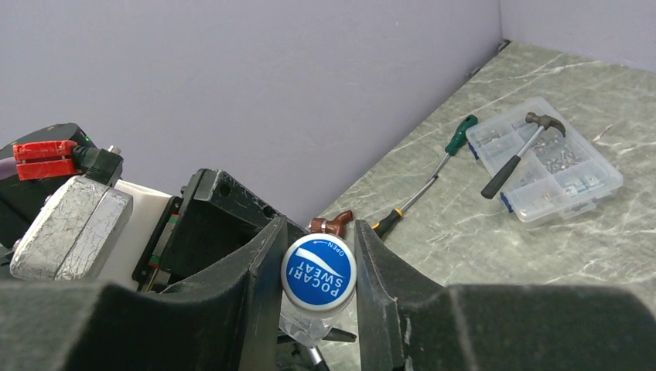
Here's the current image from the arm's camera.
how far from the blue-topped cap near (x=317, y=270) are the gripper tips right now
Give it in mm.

32

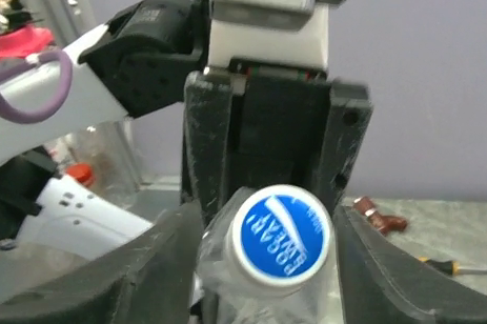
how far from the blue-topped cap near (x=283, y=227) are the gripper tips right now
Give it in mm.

15

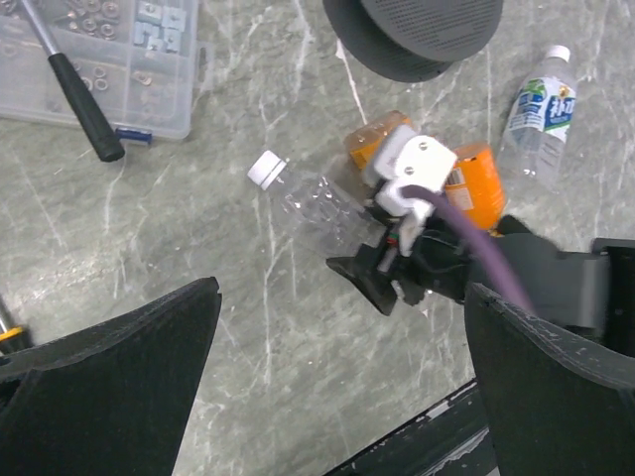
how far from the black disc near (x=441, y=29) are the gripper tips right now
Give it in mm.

389

